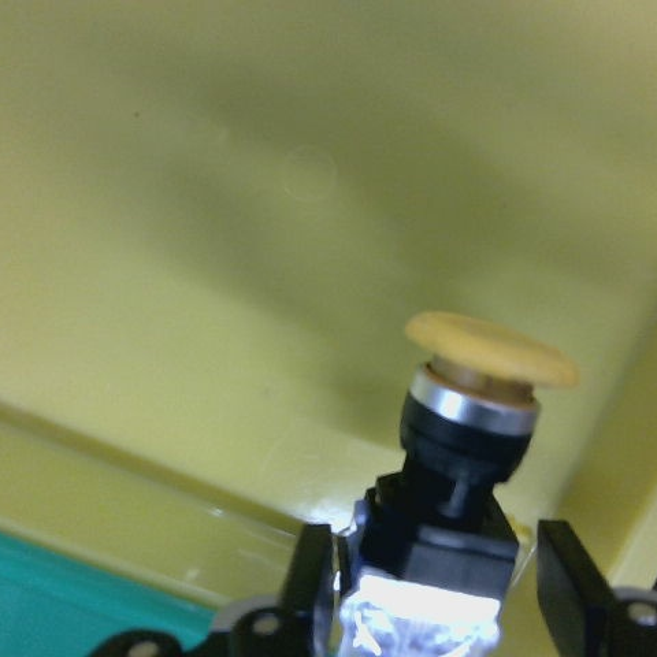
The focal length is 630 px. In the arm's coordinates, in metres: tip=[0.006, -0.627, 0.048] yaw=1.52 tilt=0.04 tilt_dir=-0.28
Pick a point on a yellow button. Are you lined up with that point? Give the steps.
Yellow button: pixel (471, 409)
Going straight down, the gripper lands at: (433, 562)
Offset right in the image ≈ 0.009 m
Offset up in the image ≈ 0.043 m
Image right, in the arm's axes = (cos(yaw), sin(yaw)) = (cos(1.52), sin(1.52)) = (0.051, 0.999)
Image up, in the arm's axes = (-sin(yaw), cos(yaw)) = (-0.999, 0.051)
Move = offset right · image right + offset up · image up = 0.009 · (0.051, 0.999) + 0.043 · (-0.999, 0.051) = (-0.042, 0.011) m
Goal = tip + move = (0.006, -0.627) + (-0.042, 0.011) = (-0.036, -0.616) m
Distance to move = √((-0.042)² + 0.011²) = 0.043 m
Lined up (within 0.02 m)? 0.043 ≥ 0.02, so no
